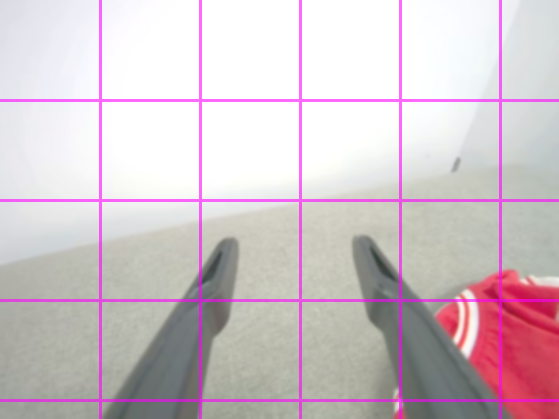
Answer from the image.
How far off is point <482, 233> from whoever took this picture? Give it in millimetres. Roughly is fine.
367 millimeters.
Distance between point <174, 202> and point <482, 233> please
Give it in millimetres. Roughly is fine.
482 millimeters.
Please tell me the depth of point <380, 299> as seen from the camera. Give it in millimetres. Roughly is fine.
75 millimeters.
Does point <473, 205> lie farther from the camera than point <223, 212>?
No.
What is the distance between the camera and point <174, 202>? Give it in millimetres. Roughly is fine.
513 millimeters.
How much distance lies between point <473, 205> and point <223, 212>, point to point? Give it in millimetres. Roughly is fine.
433 millimeters.
